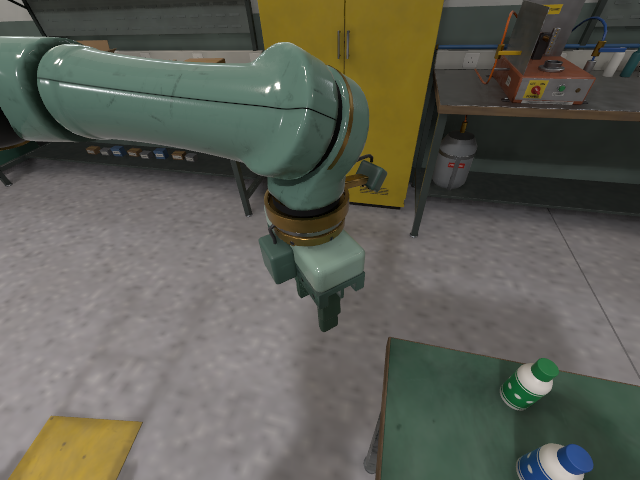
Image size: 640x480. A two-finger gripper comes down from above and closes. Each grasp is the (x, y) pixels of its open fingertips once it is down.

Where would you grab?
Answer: [[513, 359], [557, 399]]

